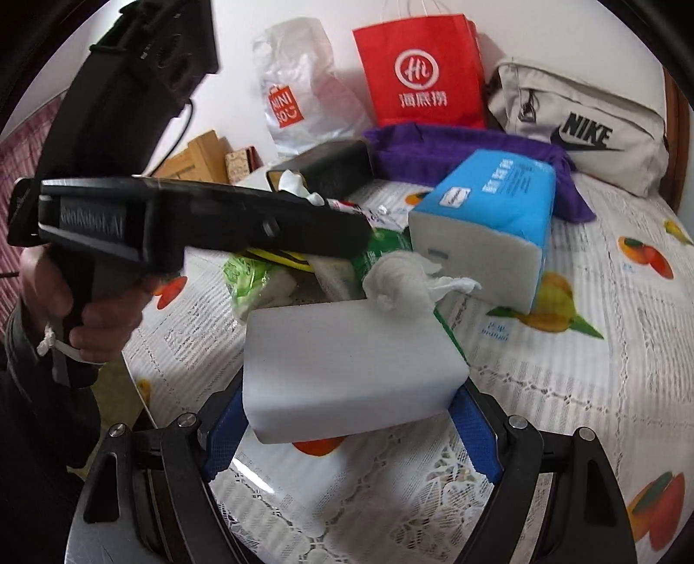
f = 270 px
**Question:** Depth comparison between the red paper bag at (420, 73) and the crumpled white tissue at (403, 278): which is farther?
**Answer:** The red paper bag

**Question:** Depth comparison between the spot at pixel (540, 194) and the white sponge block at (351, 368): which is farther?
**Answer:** The spot at pixel (540, 194)

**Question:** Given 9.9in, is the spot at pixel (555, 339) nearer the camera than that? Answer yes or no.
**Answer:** Yes

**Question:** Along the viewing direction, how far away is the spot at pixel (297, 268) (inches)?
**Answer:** 7.5in

